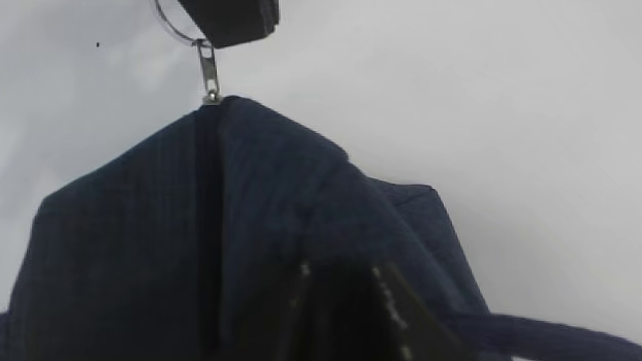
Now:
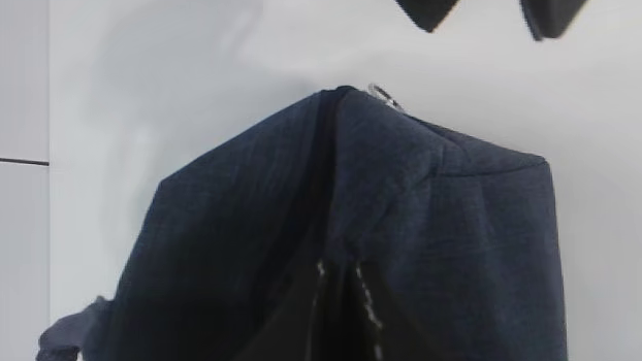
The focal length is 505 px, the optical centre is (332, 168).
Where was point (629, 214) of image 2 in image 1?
[524, 224]
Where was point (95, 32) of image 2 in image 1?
out of view
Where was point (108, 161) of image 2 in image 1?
out of view
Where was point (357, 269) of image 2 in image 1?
on the gripper
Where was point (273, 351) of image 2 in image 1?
on the gripper
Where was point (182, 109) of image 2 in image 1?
[68, 148]
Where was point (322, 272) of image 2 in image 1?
on the gripper
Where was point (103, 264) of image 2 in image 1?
out of view
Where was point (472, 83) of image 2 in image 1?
[370, 105]
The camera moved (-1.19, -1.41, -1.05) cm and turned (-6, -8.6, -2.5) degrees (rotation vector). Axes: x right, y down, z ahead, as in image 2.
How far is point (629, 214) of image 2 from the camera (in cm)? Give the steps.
Match in image 1: (524, 224)
Lens distortion: small
Without the rotation = (524, 224) rotated by (6, 8.6, 2.5) degrees = (613, 183)
Parallax in y = 183 - 214 = -31 px
Pixels from centre = 183 - 168 = 15 px
Depth = (focal length * move down - pixels from centre * move ahead) / parallax = (505 * (-1.41) - 15 * (-1.05)) / (-31) = (-712.05 - (-15.75)) / (-31) = -696.3 / (-31) = 22.5 cm
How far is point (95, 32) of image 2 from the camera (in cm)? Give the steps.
Match in image 1: out of view, so can't triangulate
Depth by eye ≈ 42.1 cm
